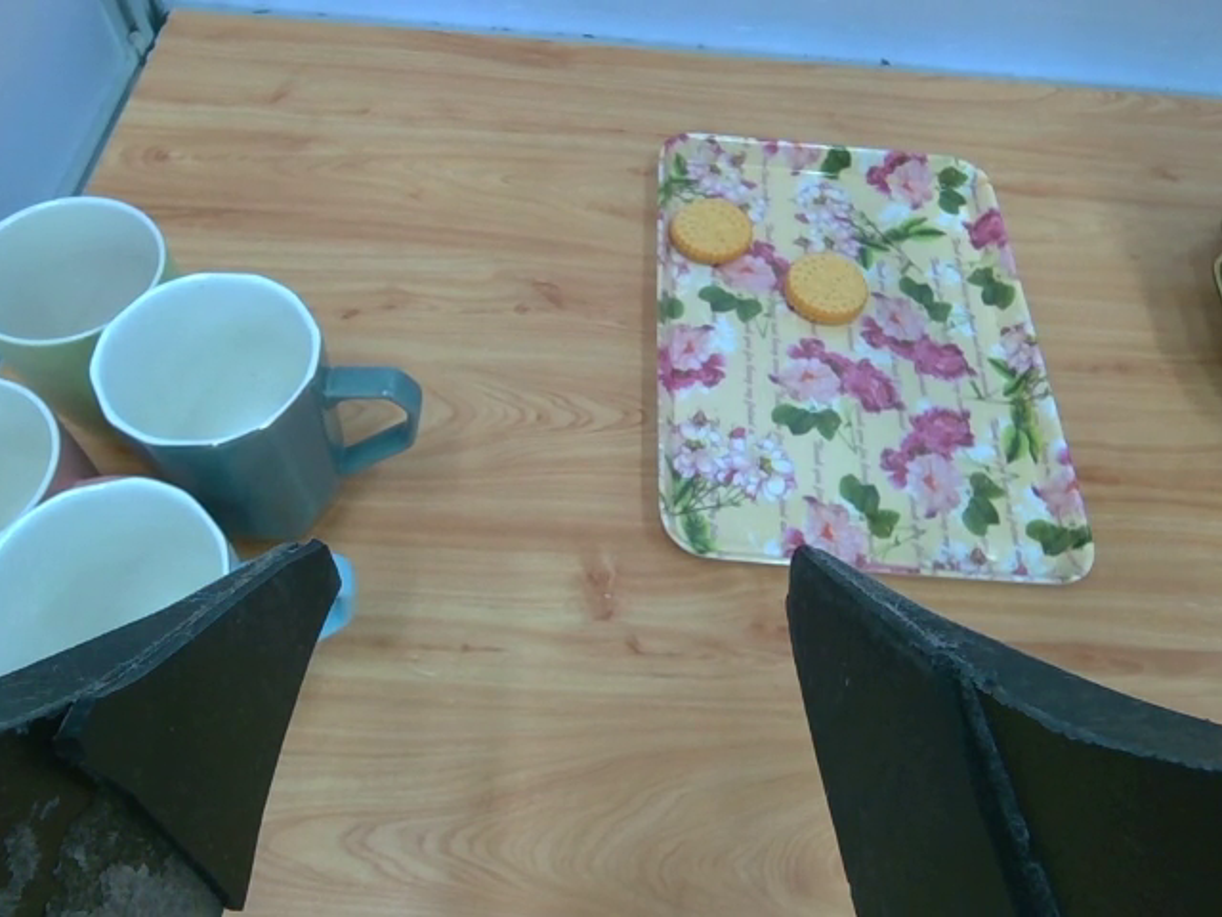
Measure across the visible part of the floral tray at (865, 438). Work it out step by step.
True span ≈ 21.5 cm
Edge pixels: (657, 358), (1041, 358)
Span in the image = 1041 - 657 = 384 px
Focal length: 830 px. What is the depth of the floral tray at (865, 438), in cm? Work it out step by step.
Depth = focal length × true span / span in the image = 830 × 21.5 / 384 = 46.5 cm
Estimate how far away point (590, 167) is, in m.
0.532
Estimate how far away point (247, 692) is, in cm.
11.5
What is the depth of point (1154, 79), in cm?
60.8
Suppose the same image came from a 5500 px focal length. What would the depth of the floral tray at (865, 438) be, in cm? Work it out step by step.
Depth = focal length × true span / span in the image = 5500 × 21.5 / 384 = 307.9 cm
